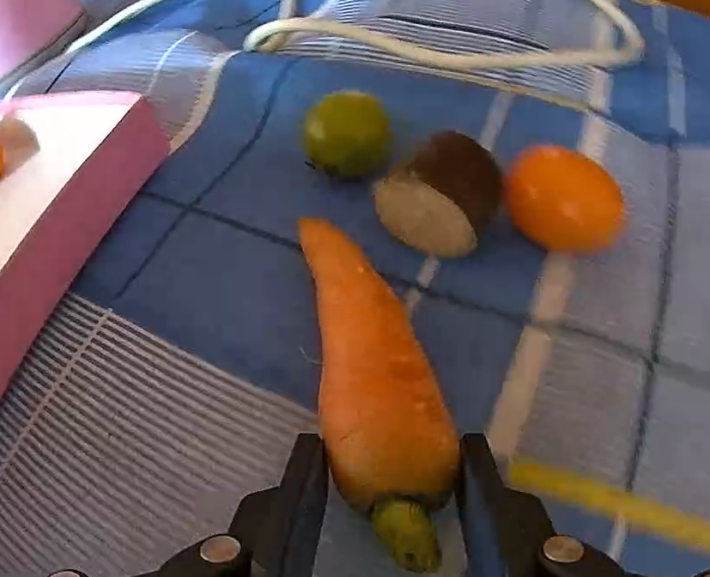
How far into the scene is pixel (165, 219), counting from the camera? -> About 20.1 centimetres.
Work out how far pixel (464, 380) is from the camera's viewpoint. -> About 14.7 centimetres.
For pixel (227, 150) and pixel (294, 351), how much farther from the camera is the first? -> About 6.3 centimetres.
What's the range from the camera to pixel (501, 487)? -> About 9.7 centimetres.
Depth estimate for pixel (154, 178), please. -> About 21.8 centimetres.
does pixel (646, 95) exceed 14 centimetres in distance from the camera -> Yes.
